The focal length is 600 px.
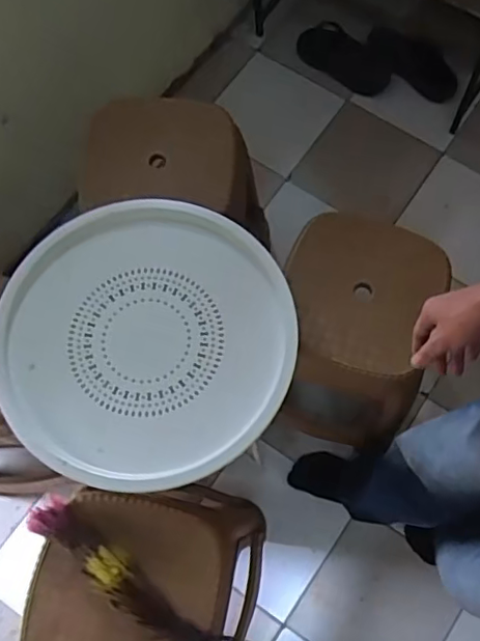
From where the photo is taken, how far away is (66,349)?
902mm

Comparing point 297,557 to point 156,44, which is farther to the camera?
point 156,44

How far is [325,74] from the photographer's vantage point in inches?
61.73

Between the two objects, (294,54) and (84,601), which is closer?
(84,601)

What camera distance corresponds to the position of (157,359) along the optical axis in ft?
2.942

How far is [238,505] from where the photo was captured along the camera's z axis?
46.90 inches

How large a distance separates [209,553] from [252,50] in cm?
129.6

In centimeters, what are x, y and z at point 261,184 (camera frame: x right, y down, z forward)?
(5.5, -33.0, 148.7)

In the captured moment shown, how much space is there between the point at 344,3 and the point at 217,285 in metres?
0.961

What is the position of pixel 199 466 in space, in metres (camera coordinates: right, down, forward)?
(-0.057, 0.208, 0.846)

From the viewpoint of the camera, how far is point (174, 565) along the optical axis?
851mm

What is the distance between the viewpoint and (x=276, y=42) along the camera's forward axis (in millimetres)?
1584

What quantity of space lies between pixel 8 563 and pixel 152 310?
857 millimetres

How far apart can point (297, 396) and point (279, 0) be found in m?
1.023

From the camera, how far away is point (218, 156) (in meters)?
1.066

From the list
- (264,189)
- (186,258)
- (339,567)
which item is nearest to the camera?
(186,258)

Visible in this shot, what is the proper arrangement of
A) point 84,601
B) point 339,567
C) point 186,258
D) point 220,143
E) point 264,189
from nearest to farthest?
point 84,601, point 186,258, point 220,143, point 339,567, point 264,189

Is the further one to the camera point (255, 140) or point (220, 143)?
point (255, 140)

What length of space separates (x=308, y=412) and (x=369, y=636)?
1.593 ft

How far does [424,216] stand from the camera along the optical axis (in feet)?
4.873

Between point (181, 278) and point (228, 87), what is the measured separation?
85.0 cm

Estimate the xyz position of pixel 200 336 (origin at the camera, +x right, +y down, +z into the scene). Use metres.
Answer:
(-0.058, 0.025, 0.905)

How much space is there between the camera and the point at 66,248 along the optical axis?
93.8cm
